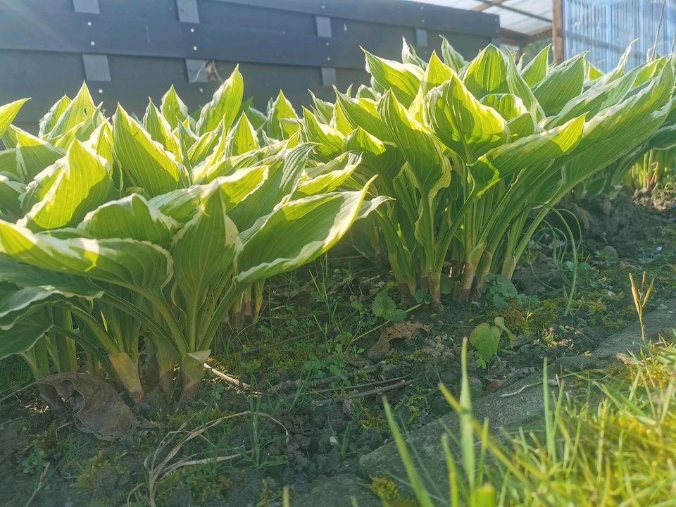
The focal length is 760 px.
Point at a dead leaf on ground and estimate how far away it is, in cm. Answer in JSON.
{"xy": [89, 403], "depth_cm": 84.7}
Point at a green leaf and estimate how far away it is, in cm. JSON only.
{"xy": [296, 234], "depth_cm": 80.3}
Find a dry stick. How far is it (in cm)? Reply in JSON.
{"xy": [353, 386], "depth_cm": 89.2}
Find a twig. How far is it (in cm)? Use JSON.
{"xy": [323, 381], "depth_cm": 90.6}
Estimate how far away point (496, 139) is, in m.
0.89
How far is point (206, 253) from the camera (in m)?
0.77
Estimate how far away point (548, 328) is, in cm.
98.6
